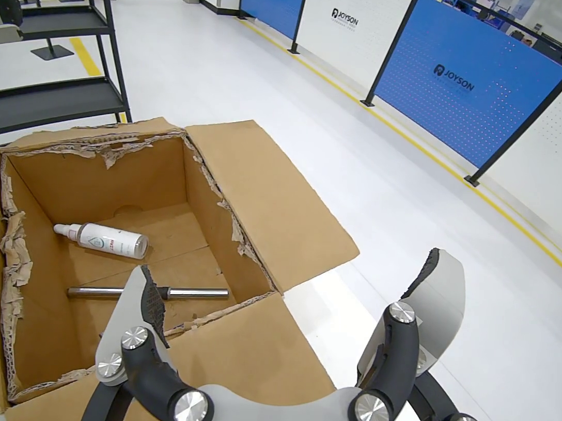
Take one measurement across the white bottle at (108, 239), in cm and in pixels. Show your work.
Actual size ≈ 15.3 cm
Opposite edges: (53, 227), (147, 248)
Size in the image = √((147 - 53)² + (248 - 227)²) = 96 px
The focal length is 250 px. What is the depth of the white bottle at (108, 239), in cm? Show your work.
Distance = focal length · actual size / size in the image = 250 · 15.3 / 96 = 39.8 cm
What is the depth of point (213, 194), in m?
0.34
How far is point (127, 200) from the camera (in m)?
0.44
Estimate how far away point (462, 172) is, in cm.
225.2
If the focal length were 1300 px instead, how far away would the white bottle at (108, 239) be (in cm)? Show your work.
Distance = focal length · actual size / size in the image = 1300 · 15.3 / 96 = 207.2 cm
